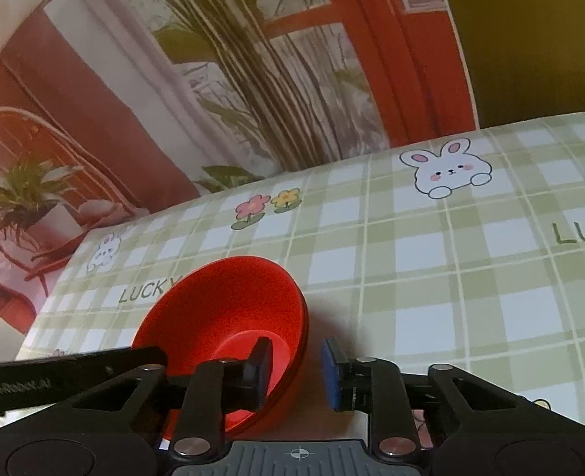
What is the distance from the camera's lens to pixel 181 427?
58mm

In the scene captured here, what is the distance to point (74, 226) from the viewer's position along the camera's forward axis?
1.934 feet

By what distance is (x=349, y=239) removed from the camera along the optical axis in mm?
279

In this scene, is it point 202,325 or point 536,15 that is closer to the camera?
point 202,325

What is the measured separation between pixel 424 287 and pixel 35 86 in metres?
0.527

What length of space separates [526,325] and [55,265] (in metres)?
0.848

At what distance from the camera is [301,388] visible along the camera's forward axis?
0.201 metres

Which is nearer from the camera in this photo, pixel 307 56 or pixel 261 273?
pixel 261 273

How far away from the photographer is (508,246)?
20.6 centimetres

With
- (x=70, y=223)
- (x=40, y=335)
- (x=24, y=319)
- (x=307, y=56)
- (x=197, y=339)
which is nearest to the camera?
(x=197, y=339)

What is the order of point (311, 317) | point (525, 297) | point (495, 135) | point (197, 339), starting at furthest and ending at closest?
point (495, 135) → point (311, 317) → point (197, 339) → point (525, 297)

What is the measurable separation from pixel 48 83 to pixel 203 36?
23.5 centimetres

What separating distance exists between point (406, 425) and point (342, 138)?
1.271ft

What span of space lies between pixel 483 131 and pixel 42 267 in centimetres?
88.4

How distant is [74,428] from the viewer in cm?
5.1

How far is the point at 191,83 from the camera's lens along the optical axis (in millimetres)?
379

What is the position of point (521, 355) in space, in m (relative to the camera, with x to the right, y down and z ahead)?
(0.126, 0.062, 0.153)

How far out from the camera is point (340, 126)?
39.9 centimetres

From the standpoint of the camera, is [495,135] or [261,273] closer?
[261,273]

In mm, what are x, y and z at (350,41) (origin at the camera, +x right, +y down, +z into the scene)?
(59, -203, 317)

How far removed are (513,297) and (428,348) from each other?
6.3 centimetres

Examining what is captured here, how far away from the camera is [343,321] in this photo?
0.226m

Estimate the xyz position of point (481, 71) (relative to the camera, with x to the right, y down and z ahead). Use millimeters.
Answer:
(202, -183, 307)
